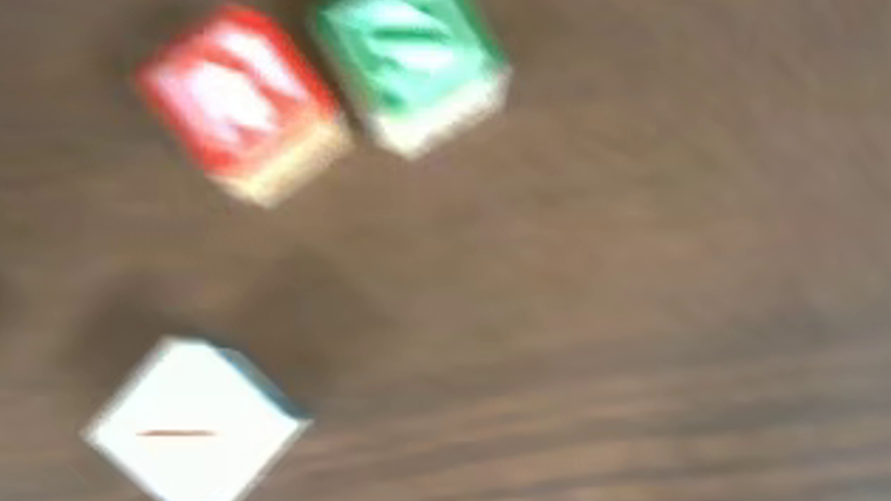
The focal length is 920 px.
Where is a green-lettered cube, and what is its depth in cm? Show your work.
Position in the image: (414, 55)
Edge pixels: (346, 93), (479, 18)
Size in pixels = √((479 - 346)² + (93 - 18)²) = 153 px
Actual size ≈ 3.7 cm
Depth = focal length × actual size / size in pixels = 920 × 3.7 / 153 = 22.2 cm
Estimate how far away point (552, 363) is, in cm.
24.2
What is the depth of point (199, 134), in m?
0.21
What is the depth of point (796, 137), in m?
0.25
